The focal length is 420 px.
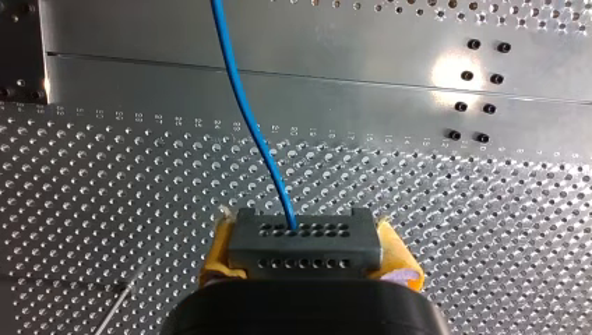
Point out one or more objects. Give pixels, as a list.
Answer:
- cable [249,126]
- grey connector [305,235]

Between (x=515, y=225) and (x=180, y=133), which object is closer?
(x=180, y=133)

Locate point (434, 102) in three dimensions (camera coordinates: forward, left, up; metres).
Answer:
(0.430, -0.140, 0.078)

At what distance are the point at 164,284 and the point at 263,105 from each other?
9.50 inches

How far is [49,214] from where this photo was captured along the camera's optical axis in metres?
0.465

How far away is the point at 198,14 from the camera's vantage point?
15.85 inches

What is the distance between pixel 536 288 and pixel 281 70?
1.285 ft

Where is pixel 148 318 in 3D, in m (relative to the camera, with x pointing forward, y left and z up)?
(0.509, 0.180, -0.169)

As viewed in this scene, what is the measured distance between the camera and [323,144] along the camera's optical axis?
1.456 feet

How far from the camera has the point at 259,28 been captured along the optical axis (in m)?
0.407

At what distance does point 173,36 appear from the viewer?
409 millimetres

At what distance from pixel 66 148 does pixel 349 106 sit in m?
0.299

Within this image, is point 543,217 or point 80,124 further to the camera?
point 543,217

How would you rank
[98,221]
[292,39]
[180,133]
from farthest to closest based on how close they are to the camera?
[98,221] → [180,133] → [292,39]

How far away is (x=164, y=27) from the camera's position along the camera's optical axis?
0.406m

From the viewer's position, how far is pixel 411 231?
477mm

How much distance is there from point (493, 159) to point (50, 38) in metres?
0.464

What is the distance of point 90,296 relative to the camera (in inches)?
19.63
